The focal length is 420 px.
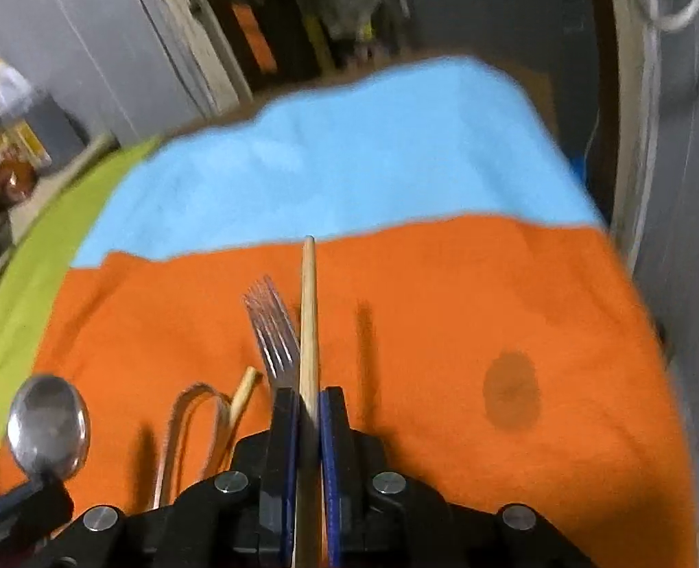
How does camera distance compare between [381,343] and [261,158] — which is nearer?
[381,343]

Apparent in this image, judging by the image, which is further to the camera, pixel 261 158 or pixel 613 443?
pixel 261 158

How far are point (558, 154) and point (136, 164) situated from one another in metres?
0.382

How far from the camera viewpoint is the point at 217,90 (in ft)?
2.040

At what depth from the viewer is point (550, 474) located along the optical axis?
0.118 meters

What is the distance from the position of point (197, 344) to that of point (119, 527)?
150 mm

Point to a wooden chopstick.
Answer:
[308, 326]

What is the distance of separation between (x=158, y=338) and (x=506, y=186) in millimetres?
203

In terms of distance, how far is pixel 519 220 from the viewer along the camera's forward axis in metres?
0.192

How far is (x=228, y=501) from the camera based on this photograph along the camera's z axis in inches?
2.85

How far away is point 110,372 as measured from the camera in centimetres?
20.6

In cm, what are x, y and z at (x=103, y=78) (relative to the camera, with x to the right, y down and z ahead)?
(-41.7, -36.4, 57.9)

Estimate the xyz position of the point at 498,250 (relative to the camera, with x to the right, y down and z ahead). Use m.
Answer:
(0.068, -0.015, 0.183)

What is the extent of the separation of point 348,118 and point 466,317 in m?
0.191

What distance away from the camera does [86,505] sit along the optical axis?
0.151 meters

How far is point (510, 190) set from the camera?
0.206 metres

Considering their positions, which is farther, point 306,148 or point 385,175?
point 306,148

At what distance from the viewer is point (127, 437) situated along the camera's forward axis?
17.4 centimetres
